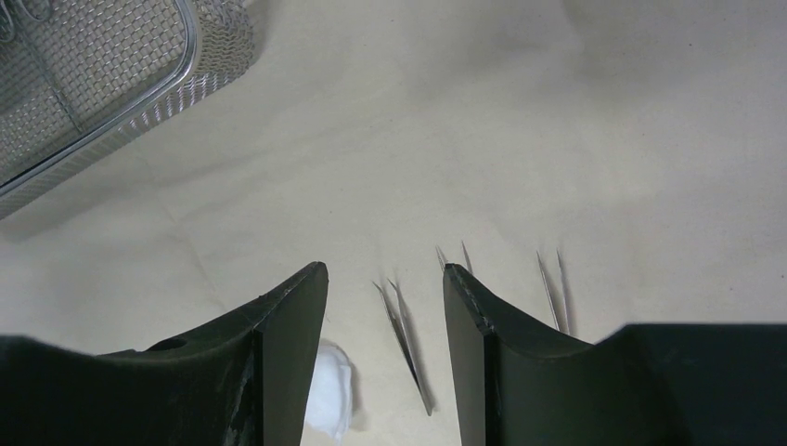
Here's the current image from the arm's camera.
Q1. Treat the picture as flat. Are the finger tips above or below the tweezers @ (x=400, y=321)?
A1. above

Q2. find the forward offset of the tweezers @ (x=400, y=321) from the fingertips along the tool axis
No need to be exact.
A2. 2 in

